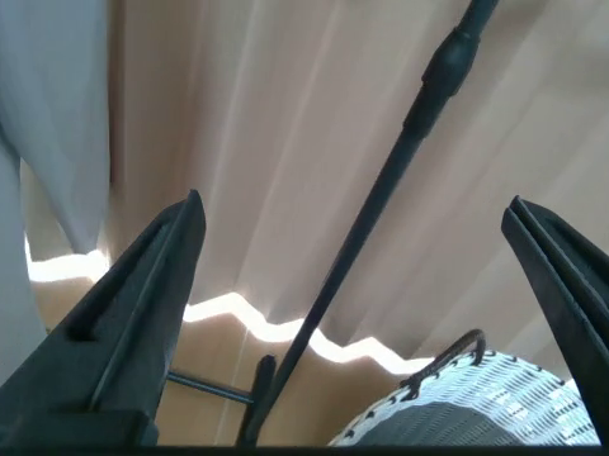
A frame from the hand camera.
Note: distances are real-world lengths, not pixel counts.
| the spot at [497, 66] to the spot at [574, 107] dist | 0.147 metres |
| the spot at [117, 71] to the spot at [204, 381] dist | 0.580 metres |
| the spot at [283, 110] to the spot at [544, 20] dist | 0.380 metres |
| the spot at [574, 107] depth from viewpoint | 0.611 metres |
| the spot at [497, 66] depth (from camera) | 0.578 metres |
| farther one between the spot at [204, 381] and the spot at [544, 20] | The spot at [204, 381] |
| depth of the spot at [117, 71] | 0.617 metres |
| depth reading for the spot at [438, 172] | 0.709 metres |
